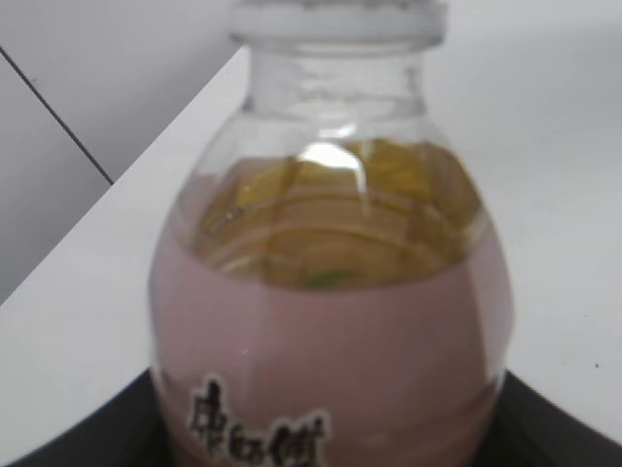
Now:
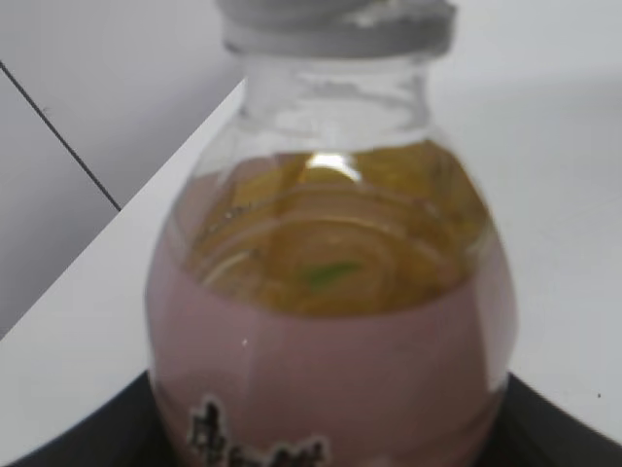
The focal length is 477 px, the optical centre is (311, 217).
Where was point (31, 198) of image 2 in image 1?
[23, 173]
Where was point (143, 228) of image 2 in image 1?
[137, 202]
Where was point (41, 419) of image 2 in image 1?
[37, 393]
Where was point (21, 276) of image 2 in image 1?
[15, 252]
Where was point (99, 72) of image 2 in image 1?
[90, 43]
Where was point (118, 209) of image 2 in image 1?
[110, 183]
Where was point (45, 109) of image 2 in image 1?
[34, 81]
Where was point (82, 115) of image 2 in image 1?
[72, 87]
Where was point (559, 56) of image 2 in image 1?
[562, 25]
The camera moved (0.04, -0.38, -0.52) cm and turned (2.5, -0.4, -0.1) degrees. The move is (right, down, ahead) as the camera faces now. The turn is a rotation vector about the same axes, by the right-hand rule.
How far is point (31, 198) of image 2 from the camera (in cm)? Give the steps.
In image 1: (23, 173)
Lens distortion: small
Corrected for the turn = (23, 173) rotated by (-2.5, 0.4, 0.1) degrees = (28, 194)
Disparity in y = 194 - 198 = -4 px, too small to triangulate
Depth by eye ~ 46.3 cm
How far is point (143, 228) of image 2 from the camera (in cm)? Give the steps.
In image 1: (137, 202)
Lens distortion: small
Corrected for the turn = (137, 202) rotated by (-2.5, 0.4, 0.1) degrees = (141, 223)
Disparity in y = 223 - 228 = -5 px, too small to triangulate
Depth by eye ~ 42.3 cm
